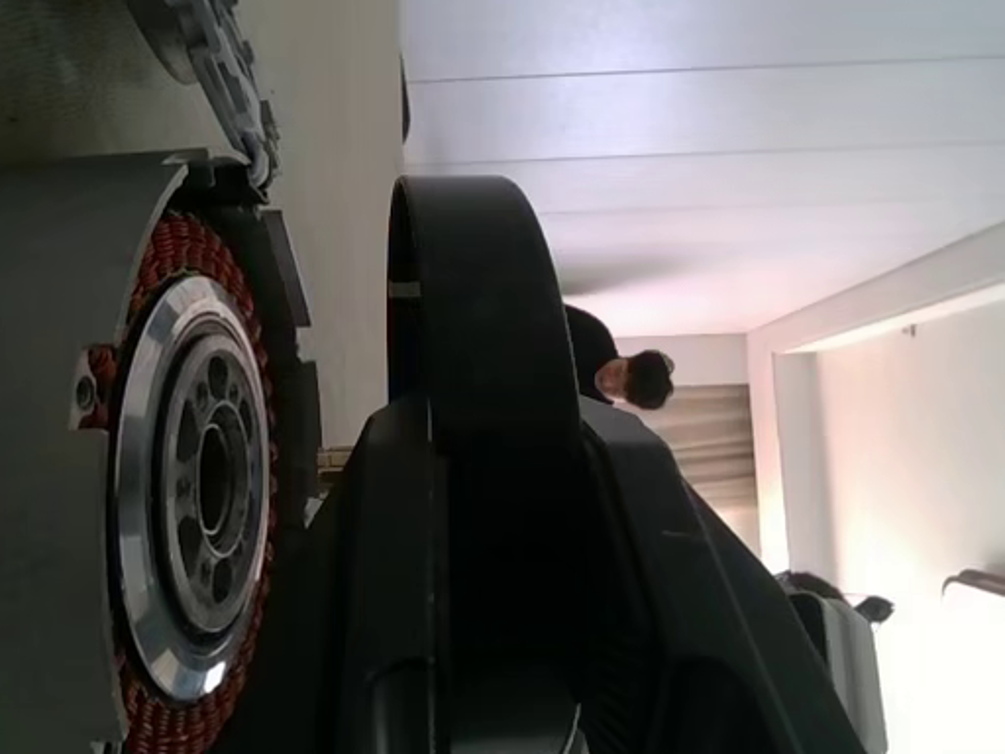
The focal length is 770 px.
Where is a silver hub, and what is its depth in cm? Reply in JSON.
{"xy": [175, 389], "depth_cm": 10.8}
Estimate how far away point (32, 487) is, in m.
0.079
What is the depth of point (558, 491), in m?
0.075
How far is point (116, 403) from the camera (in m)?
0.092
